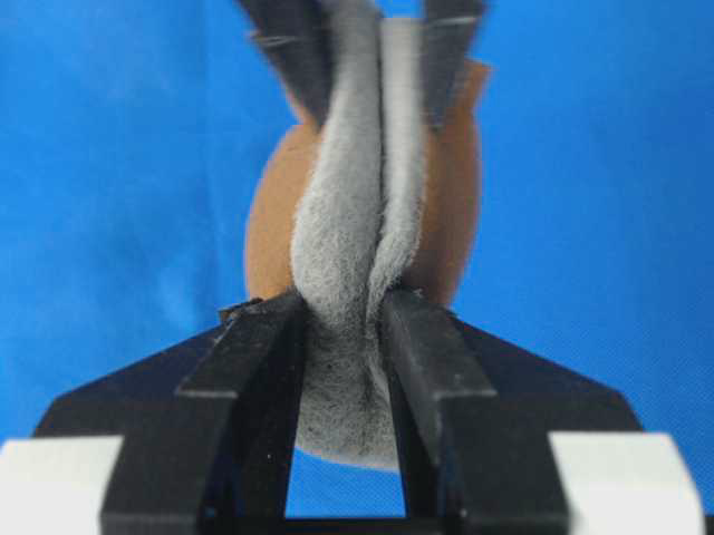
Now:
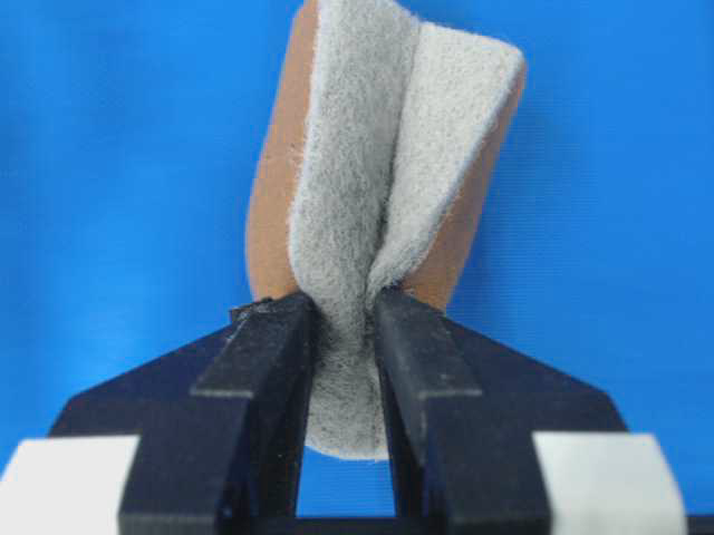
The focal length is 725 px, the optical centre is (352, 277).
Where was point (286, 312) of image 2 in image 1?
on the gripper
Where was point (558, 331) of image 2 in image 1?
hidden
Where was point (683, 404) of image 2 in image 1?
hidden
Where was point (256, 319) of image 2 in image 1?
on the gripper
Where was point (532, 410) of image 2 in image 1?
on the gripper
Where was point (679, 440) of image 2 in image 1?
hidden
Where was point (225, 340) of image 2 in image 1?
on the gripper
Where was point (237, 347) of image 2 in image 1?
on the gripper
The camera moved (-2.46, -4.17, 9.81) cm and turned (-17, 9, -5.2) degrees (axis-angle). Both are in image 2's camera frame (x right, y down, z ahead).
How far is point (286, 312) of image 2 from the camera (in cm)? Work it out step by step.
In image 1: it moves with the camera, so can't triangulate
Depth by eye ≈ 13.1 cm
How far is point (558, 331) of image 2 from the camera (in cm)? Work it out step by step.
In image 1: hidden, so can't triangulate
Depth by eye ≈ 18.4 cm
